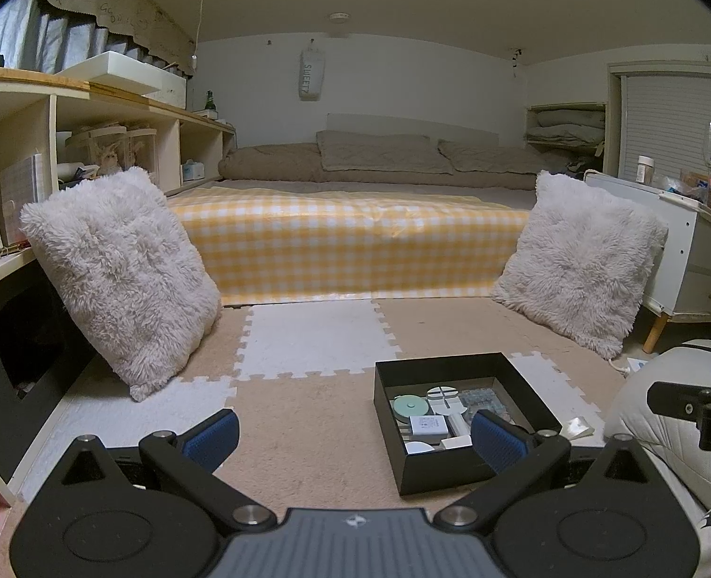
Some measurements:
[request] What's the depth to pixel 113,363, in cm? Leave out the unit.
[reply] 44.4
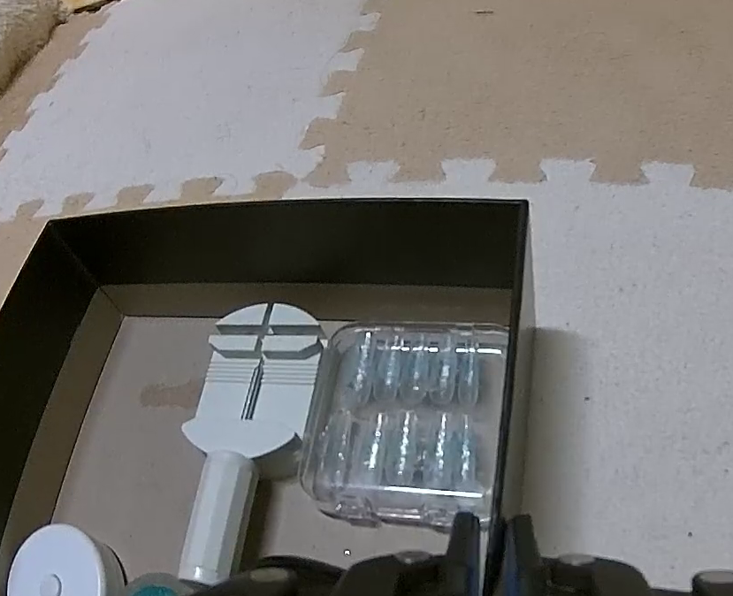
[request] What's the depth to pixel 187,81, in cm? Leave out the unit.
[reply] 43.3
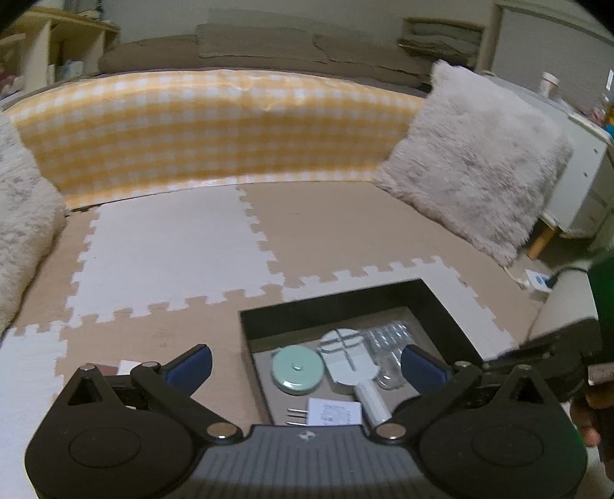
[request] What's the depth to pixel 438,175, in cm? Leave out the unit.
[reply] 50.8
